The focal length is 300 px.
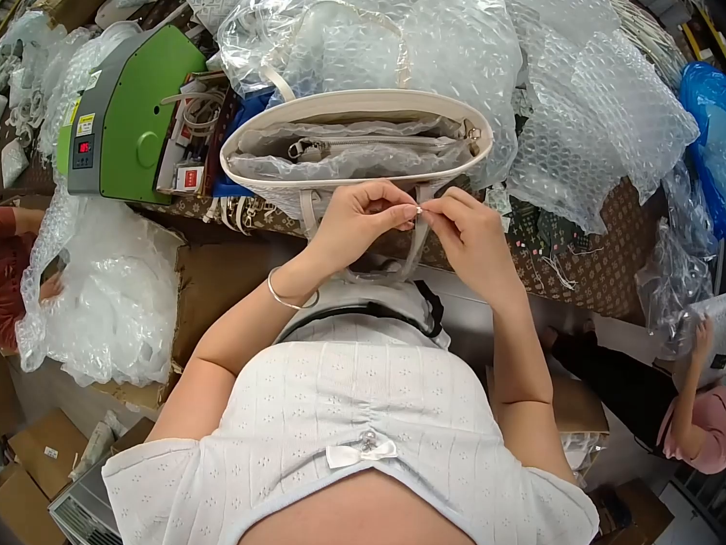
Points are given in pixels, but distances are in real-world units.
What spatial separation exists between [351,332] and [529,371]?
219 millimetres

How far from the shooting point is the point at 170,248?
78.2 cm

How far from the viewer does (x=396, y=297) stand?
1.462ft

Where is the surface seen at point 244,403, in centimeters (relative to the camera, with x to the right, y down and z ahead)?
(-9.6, 10.6, 21.1)

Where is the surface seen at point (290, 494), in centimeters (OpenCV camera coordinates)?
(-4.2, 13.3, 13.9)

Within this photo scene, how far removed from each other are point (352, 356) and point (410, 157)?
0.851 feet

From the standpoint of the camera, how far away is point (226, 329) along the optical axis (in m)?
0.321

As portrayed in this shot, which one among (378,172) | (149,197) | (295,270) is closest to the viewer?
(295,270)

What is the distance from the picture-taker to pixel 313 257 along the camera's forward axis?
11.28 inches

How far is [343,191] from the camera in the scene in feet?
0.924

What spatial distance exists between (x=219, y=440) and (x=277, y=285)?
17.0 centimetres

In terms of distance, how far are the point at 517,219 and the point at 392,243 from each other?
0.293 meters

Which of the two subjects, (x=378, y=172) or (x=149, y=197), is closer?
(x=378, y=172)

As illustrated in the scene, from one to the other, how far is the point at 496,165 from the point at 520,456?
1.536 feet

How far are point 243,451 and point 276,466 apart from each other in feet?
0.091

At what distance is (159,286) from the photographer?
0.636 meters

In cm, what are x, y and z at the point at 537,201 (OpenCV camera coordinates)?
(35.3, -14.7, 51.9)

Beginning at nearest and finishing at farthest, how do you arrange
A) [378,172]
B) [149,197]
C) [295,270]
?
[295,270] → [378,172] → [149,197]

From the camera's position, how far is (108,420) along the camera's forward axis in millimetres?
1467

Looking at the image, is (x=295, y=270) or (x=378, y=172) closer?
(x=295, y=270)

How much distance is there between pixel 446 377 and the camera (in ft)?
0.791

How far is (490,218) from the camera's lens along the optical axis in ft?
0.844
